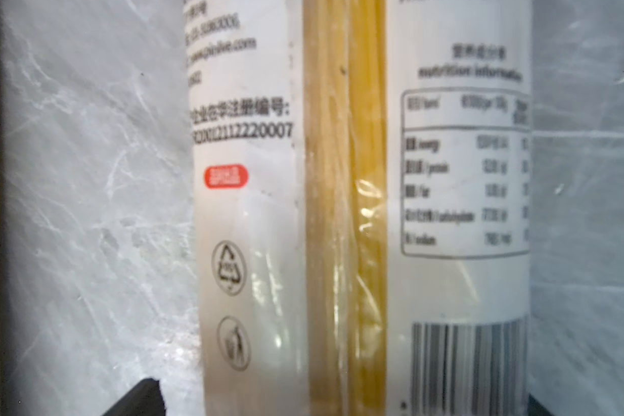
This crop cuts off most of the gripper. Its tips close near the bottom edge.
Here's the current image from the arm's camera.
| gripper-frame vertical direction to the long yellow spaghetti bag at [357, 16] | Up. |
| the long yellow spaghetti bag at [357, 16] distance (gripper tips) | 9 centimetres. |
